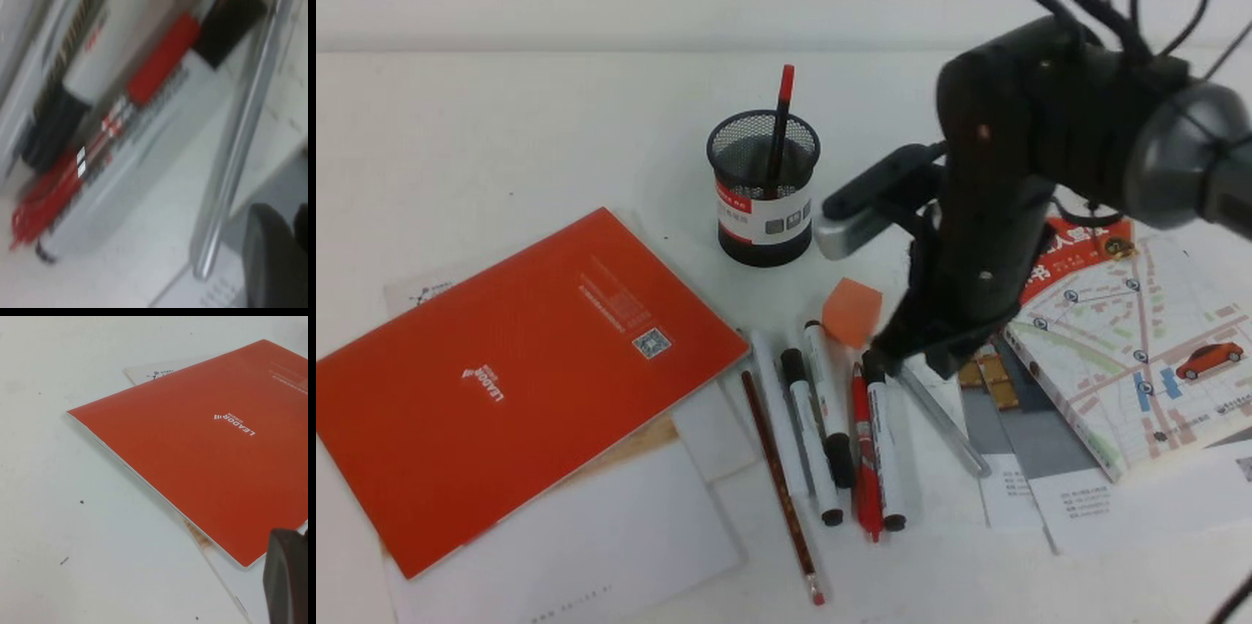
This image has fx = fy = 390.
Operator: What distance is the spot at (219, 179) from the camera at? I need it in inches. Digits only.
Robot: 8.2
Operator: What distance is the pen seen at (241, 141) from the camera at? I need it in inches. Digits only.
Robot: 8.0
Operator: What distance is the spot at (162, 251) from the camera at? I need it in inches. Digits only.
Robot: 8.5
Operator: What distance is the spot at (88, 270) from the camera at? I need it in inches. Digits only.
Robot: 8.5
